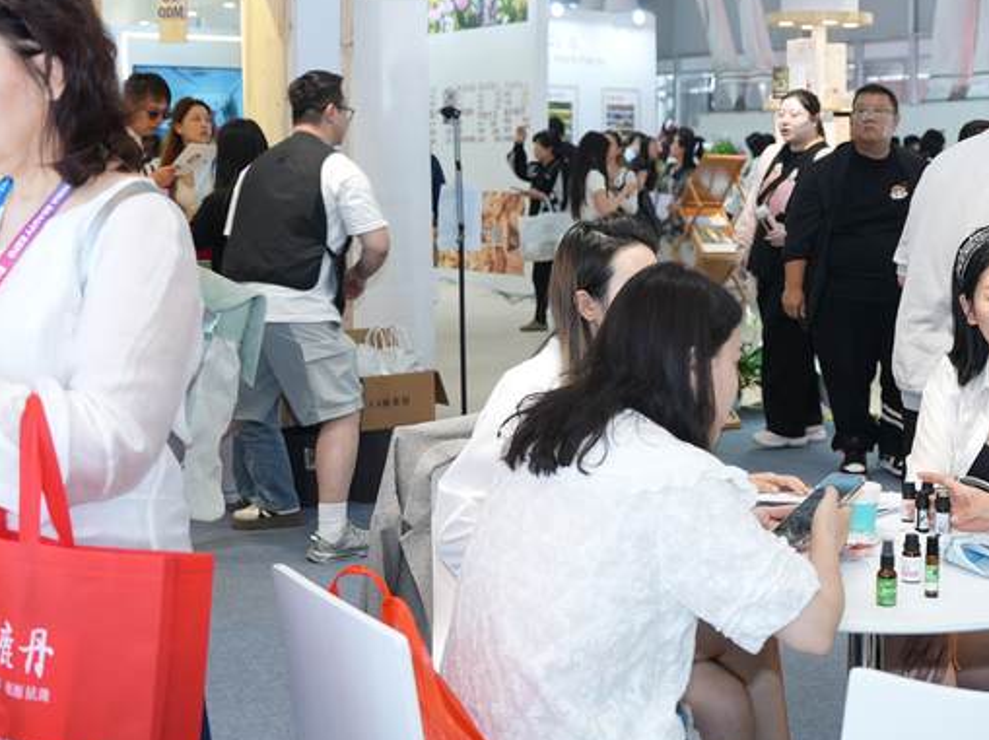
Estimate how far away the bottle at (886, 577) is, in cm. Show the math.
Edge pixels: (886, 538), (886, 607)
Actual span ≈ 9.9 cm
Span in the image = 607 - 538 = 69 px
Focal length ≈ 1490 px
Distance = focal length · actual span / span in the image = 1490 · 9.9 / 69 = 213.8 cm
